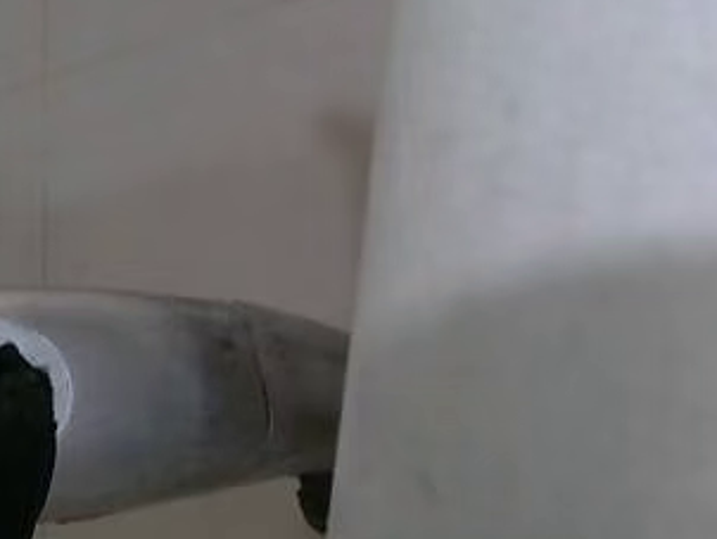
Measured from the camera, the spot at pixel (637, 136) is 2.2 in away.
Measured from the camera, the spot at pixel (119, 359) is 14.1 in away.
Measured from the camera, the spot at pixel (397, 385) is 2.5 in away.
